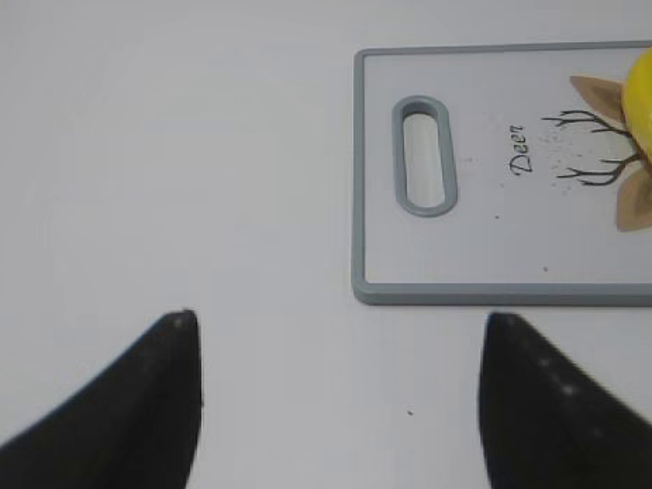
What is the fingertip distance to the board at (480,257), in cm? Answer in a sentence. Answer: The board at (480,257) lies roughly 30.0 centimetres from the fingertips.
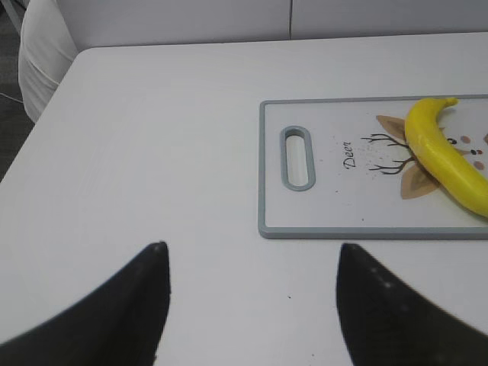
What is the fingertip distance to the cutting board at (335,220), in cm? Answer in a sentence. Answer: The cutting board at (335,220) lies roughly 29.6 centimetres from the fingertips.
